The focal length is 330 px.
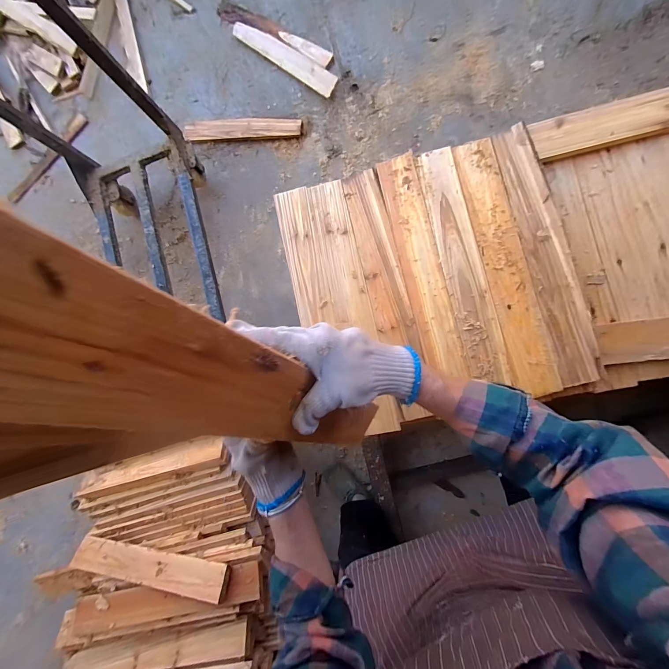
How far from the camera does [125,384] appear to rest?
0.159 metres

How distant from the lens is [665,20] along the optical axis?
3.591 ft

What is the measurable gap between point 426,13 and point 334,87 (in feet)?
1.364

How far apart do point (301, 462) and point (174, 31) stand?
1.769 meters

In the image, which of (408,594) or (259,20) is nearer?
(408,594)

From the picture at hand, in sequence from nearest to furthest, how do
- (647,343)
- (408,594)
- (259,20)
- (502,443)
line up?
1. (502,443)
2. (408,594)
3. (647,343)
4. (259,20)

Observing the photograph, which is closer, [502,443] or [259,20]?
[502,443]

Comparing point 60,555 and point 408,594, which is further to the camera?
point 60,555

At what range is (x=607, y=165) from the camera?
61.7 cm

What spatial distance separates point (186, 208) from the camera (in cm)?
107.0

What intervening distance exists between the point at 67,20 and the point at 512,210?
1.068 meters

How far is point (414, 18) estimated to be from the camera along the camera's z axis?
3.883 feet

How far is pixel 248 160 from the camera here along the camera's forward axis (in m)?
1.266

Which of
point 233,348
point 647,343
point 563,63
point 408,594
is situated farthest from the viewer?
point 563,63

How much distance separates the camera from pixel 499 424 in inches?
11.77

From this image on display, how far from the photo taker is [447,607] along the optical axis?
0.411 metres

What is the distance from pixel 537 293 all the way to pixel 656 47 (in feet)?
4.102

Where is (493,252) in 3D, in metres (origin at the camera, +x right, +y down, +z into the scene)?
(0.292, -0.151, 0.600)

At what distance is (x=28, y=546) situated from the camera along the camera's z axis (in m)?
1.339

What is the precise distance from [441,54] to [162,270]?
1.247 meters

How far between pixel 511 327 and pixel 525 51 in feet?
3.866

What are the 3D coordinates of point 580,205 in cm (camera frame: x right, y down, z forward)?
(46.7, -24.6, 62.0)

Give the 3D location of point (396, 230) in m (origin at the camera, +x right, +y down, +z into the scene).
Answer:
(0.120, -0.201, 0.630)
